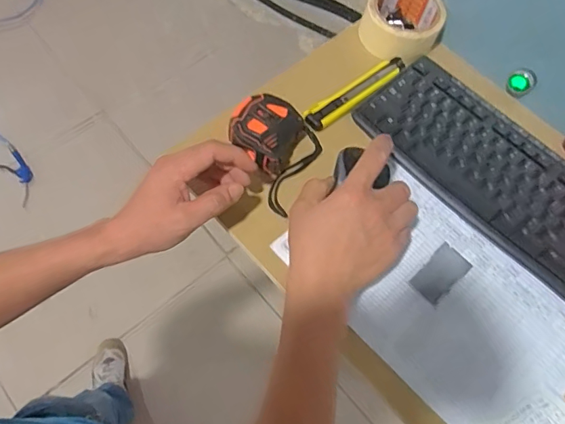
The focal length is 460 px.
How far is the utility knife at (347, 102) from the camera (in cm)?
56.5
